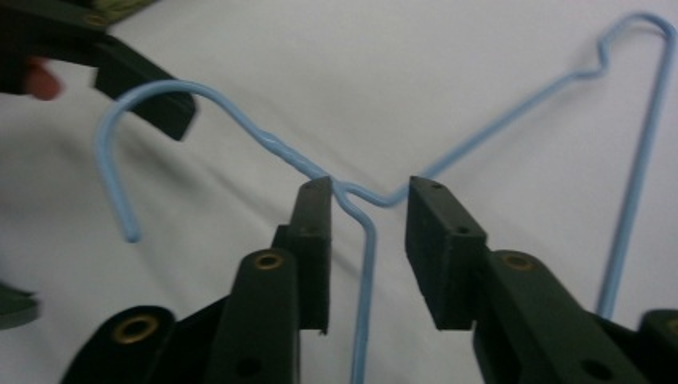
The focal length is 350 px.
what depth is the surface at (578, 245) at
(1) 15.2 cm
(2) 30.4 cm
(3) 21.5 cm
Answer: (1) 15.2 cm
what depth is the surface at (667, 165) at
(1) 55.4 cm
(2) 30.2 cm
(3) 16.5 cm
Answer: (3) 16.5 cm
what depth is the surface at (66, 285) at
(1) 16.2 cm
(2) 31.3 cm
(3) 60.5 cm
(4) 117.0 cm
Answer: (1) 16.2 cm
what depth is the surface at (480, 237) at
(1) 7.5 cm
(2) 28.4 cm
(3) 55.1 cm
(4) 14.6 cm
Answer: (1) 7.5 cm
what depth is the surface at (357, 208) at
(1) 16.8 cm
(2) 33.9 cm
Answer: (1) 16.8 cm
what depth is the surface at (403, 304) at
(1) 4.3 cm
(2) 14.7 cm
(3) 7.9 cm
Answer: (2) 14.7 cm
